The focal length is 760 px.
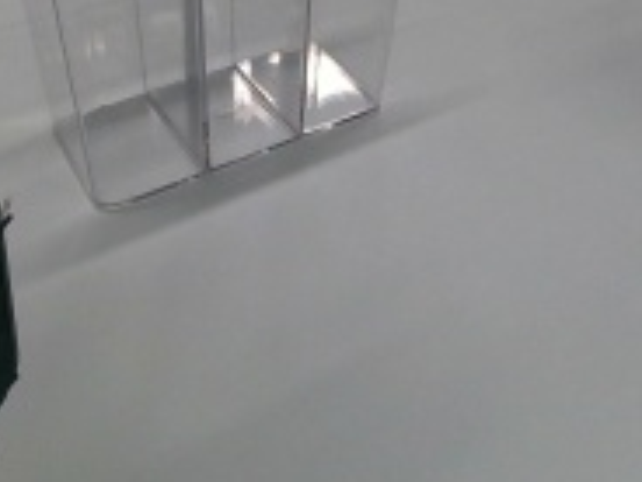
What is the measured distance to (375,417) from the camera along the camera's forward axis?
0.736ft

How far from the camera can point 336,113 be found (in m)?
0.305

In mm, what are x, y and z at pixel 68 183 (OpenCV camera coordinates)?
(-96, -22, 280)

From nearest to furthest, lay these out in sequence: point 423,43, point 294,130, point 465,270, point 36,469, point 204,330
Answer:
point 36,469 → point 204,330 → point 465,270 → point 294,130 → point 423,43

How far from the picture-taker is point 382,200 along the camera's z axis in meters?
0.284

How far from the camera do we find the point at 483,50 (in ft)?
1.166

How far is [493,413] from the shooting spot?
0.750ft

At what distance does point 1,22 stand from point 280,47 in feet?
0.545

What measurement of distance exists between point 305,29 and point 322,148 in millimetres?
54

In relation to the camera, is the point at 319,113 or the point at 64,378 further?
the point at 319,113

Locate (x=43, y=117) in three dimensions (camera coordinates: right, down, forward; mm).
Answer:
(-115, -51, 305)

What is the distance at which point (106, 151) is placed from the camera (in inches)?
9.95

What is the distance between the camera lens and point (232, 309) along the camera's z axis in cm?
24.6

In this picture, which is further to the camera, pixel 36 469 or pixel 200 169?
pixel 200 169

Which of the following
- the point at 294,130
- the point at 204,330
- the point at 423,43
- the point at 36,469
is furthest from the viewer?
the point at 423,43

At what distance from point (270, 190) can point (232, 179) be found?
0.051 ft

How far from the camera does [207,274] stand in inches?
10.04

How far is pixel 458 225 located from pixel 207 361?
10.5 cm

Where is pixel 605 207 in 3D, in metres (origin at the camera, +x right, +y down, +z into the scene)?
(0.105, -0.013, 0.289)

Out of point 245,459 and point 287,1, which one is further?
point 287,1

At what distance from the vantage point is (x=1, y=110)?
30.5cm

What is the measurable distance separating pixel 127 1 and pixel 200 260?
9.0cm
